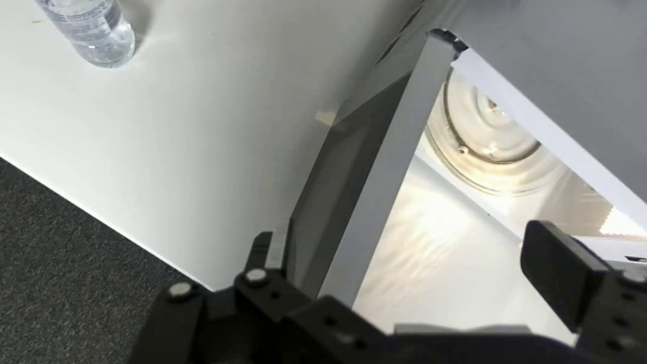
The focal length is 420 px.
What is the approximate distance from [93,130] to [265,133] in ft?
0.65

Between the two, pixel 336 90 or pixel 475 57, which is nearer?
pixel 475 57

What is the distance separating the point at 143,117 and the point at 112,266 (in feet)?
3.32

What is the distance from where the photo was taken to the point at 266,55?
1.786ft

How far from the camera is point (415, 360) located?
78 mm

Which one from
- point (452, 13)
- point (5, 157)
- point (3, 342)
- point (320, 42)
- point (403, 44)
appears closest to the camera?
point (452, 13)

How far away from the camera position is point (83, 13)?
361mm

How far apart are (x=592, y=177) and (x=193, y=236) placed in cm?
43.0

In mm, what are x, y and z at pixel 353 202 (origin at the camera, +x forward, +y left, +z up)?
(310, -22, -15)

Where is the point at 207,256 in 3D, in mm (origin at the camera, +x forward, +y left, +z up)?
(511, 141, -91)

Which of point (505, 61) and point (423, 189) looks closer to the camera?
point (505, 61)

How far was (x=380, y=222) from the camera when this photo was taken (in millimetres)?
304

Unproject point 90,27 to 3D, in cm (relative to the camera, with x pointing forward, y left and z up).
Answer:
(38.3, 21.4, 14.2)

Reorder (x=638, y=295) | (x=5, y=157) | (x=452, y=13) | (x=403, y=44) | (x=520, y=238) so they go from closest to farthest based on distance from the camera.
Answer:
(x=638, y=295)
(x=452, y=13)
(x=403, y=44)
(x=5, y=157)
(x=520, y=238)

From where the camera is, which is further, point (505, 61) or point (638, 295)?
point (505, 61)

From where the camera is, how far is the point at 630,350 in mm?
82

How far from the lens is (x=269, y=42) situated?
547 mm

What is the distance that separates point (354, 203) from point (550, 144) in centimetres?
20.6

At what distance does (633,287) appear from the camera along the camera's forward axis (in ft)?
0.36

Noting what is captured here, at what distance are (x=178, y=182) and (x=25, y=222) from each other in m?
1.08

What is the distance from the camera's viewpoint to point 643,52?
39.1 centimetres

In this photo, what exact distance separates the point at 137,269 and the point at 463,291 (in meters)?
1.11

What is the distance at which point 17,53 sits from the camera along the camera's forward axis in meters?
0.47
